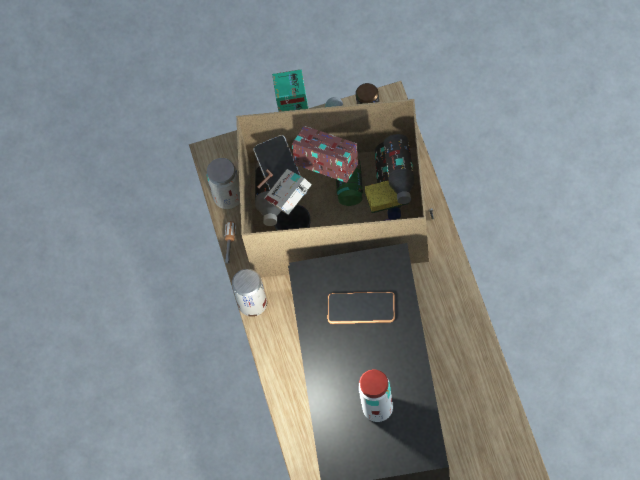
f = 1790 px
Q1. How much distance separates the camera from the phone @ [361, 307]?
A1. Around 3.83 m.

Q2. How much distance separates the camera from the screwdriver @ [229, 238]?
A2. Around 4.10 m.

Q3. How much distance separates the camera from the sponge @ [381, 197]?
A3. Around 3.99 m.

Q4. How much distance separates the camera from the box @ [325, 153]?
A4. Around 3.94 m.

